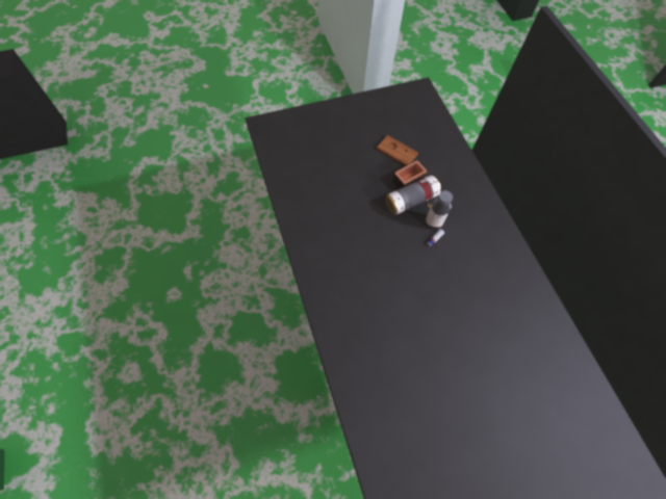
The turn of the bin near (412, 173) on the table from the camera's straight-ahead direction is 53 degrees.
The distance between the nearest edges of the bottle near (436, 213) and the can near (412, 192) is 3.3 cm.
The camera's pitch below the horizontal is 63 degrees.
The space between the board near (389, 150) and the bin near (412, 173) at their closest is 1.4 cm.
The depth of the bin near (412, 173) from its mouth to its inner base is 3.2 cm.
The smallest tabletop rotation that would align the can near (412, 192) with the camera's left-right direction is 28 degrees.
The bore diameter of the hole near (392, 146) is 2.6 cm.
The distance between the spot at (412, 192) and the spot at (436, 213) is 8.7 cm.
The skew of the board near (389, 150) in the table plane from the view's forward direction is 57 degrees.
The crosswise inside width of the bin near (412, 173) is 2.9 cm.
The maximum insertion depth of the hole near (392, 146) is 0.7 cm.
